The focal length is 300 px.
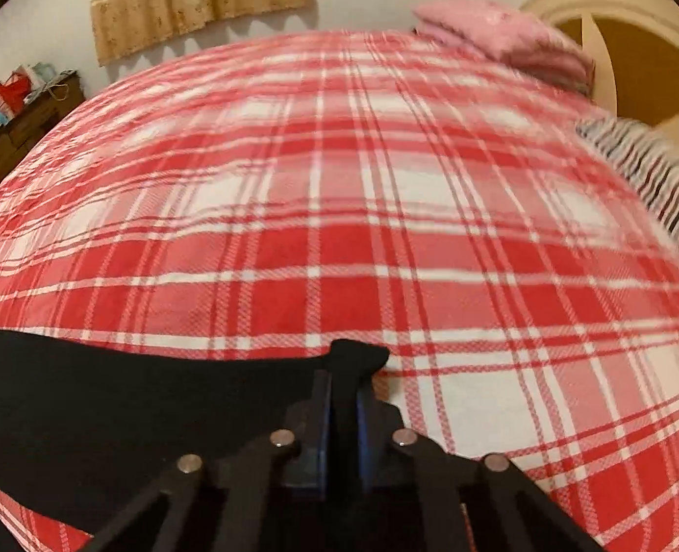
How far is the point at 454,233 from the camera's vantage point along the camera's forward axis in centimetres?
19.5

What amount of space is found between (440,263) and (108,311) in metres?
0.228

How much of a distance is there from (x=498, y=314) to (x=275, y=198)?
174 millimetres

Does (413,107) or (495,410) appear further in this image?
(413,107)

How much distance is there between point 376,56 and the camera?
514mm

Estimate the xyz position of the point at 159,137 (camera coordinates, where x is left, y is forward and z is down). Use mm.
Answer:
(240, 321, -193)

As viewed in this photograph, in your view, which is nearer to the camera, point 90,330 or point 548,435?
point 548,435

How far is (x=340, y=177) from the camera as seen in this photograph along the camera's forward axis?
9.18 inches

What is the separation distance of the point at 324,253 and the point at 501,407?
13.4 cm

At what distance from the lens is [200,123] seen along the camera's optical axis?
12.85 inches

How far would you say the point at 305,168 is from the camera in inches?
9.56

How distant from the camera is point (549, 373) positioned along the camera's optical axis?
0.125m

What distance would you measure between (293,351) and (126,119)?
600mm

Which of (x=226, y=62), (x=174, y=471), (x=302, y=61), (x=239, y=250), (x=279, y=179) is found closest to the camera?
(x=174, y=471)

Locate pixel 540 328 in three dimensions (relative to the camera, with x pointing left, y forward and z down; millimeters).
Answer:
(-117, 145, 28)

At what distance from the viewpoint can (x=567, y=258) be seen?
18.0 centimetres

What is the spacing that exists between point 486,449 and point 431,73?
1.821 feet

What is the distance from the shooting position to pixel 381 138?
271 mm

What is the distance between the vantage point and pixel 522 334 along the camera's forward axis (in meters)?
0.144

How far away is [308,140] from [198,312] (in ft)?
0.639

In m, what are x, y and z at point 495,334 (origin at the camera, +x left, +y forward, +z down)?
(-0.085, 0.146, 0.030)

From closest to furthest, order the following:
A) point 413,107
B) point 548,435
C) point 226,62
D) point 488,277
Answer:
point 548,435 < point 488,277 < point 413,107 < point 226,62

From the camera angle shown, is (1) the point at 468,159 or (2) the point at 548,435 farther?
(1) the point at 468,159
